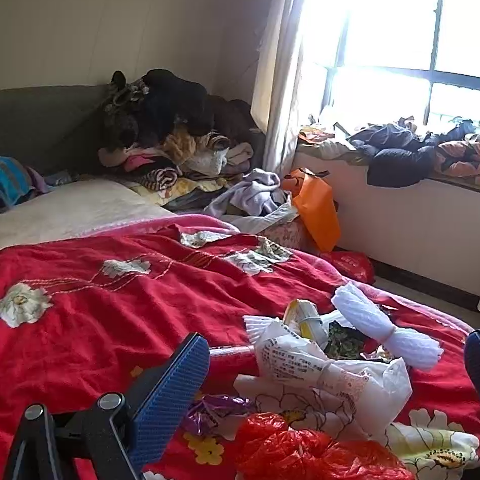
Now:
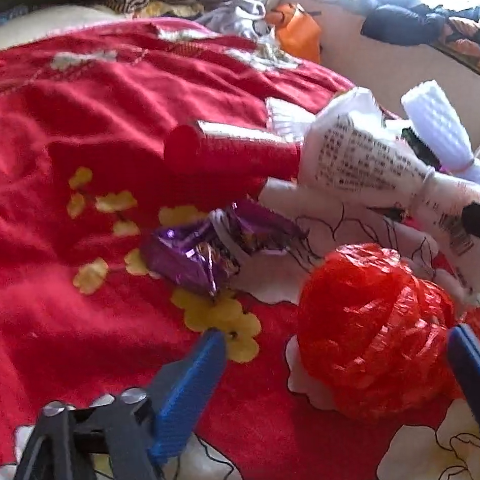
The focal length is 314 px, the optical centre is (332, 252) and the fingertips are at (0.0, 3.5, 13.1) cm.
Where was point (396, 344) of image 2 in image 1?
[263, 457]
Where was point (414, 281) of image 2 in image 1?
[287, 430]
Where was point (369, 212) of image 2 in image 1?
[301, 389]
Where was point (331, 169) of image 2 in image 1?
[270, 370]
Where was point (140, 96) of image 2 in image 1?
[167, 316]
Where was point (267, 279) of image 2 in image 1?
[232, 429]
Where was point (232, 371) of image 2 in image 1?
[207, 468]
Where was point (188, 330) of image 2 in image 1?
[189, 449]
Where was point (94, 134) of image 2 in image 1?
[141, 347]
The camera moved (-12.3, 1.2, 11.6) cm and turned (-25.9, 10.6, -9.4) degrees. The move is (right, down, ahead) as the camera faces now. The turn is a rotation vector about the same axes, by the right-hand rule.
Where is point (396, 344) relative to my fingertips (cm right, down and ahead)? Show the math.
Match in image 1: (263, 457)
Lens distortion: too large to triangulate
Depth by eye ≈ 9.8 cm
Right of the camera ≈ 2.1 cm
Down from the camera ≈ 3.0 cm
From the fingertips = (right, down, depth) - fingertips = (2.1, 3.0, 9.8) - (0.0, 3.5, 13.1) = (2.1, -0.5, -3.3) cm
Between the fingers? maybe
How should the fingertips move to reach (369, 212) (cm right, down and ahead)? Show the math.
Match in image 1: (301, 389)
Lens distortion: significant, but it mostly cancels in the depth
Without the rotation = (301, 389) rotated by (25.9, -10.6, 9.4) degrees = (235, 230)
Disparity in x = 235 - 369 = -134 px
Pixels from centre = 235 - 332 = -97 px
Depth = (focal length * move right - pixels from centre * move ahead) / disparity = (314 * (-12.3) - (-97) * 11.6) / (-134) = (-3862.2 - (-1125.2)) / (-134) = -2737 / (-134) = 20.4 cm
Right of the camera = (x - centre x) * depth / focal length = (369 - 332) * 20.4 / 314 = 2.4 cm
Down from the camera = (y - centre y) * depth / focal length = (212 - 252) * 20.4 / 314 = -2.6 cm
From the fingertips = (right, down, depth) - fingertips = (2.4, -2.6, 20.4) - (0.0, 3.5, 13.1) = (2.4, -6.1, 7.3) cm
Between the fingers? no
